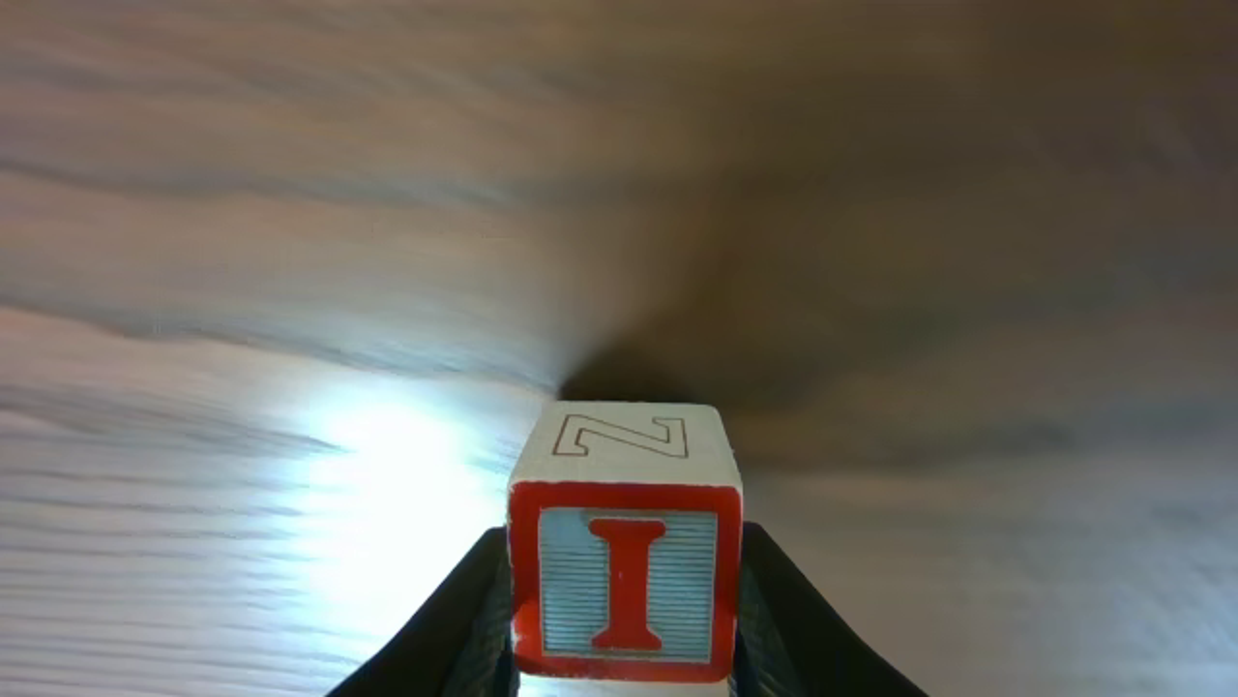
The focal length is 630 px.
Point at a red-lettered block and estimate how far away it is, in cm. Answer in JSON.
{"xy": [625, 494], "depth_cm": 7.9}
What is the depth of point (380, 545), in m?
0.122
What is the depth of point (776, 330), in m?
0.108
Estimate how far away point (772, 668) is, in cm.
6.0
